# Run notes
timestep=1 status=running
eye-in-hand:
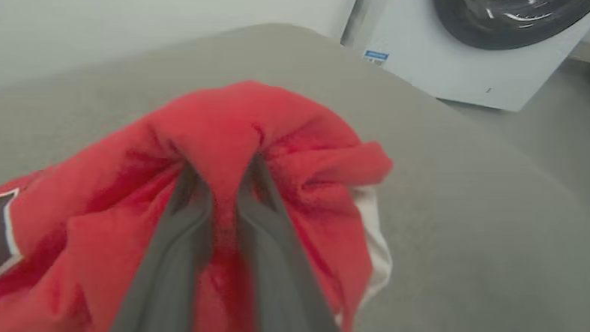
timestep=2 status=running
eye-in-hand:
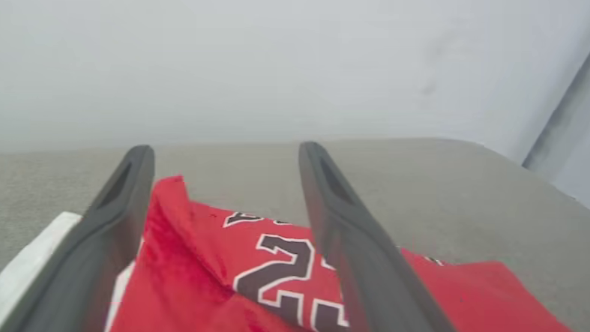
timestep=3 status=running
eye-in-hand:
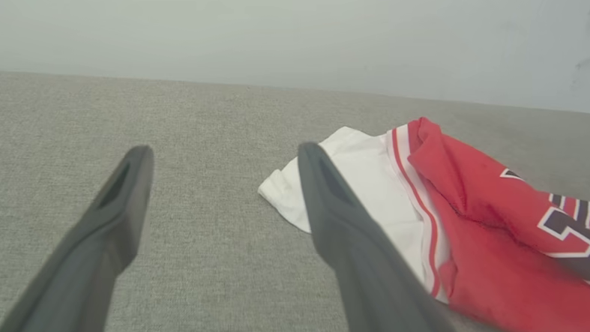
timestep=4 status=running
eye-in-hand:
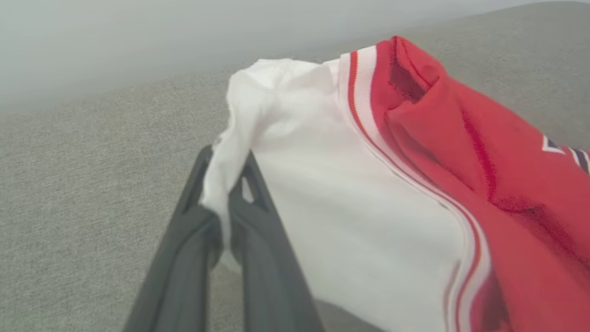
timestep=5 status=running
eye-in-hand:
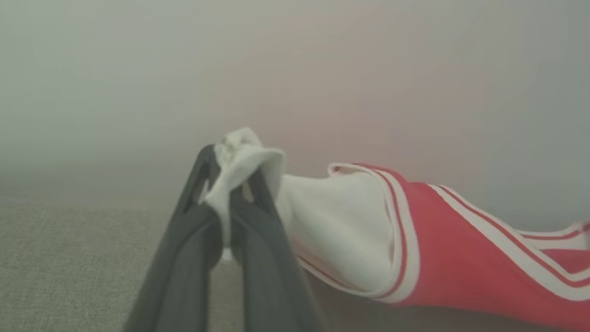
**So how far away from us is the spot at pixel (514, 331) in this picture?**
29.2 cm

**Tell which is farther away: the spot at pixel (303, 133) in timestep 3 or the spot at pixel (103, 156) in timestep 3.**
the spot at pixel (303, 133) in timestep 3

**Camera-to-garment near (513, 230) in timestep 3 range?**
25.2 cm

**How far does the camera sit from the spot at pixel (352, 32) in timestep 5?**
35.7 cm

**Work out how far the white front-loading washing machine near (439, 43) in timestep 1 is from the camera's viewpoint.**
105.0 cm

